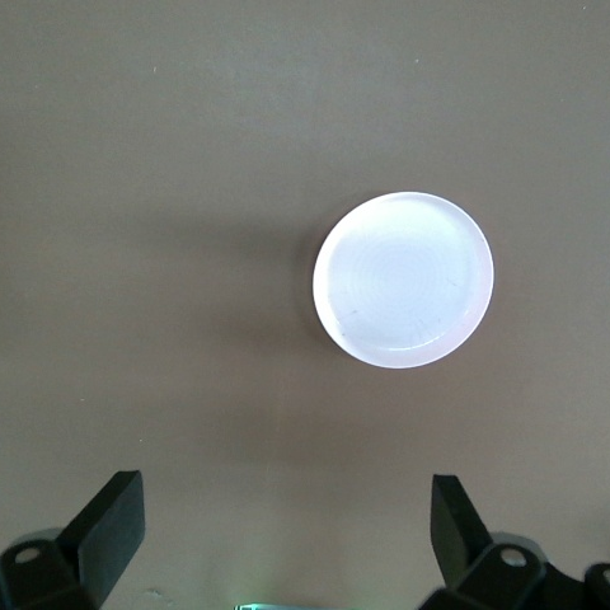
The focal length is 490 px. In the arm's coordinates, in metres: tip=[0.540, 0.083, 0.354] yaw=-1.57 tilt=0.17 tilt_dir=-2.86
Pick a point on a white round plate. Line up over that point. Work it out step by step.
White round plate: pixel (404, 266)
Going straight down, the gripper lands at: (294, 271)
Gap right in the picture ~ 0.113 m
Gap up in the picture ~ 0.004 m
Picture right, in the arm's axes = (cos(yaw), sin(yaw)) = (cos(-1.57), sin(-1.57)) = (0.001, -1.000)
Picture up, in the arm's axes = (-sin(yaw), cos(yaw)) = (1.000, 0.001)
Move = gap right * picture right + gap up * picture up = 0.113 * (0.001, -1.000) + 0.004 * (1.000, 0.001) = (0.004, -0.113) m
New position = tip + move = (0.540, 0.083) + (0.004, -0.113) = (0.544, -0.030) m
Distance to move = sqrt(0.004**2 + (-0.113)**2) = 0.113 m
Lined up to begin with (within 0.02 m)? 0.113 >= 0.02, so no
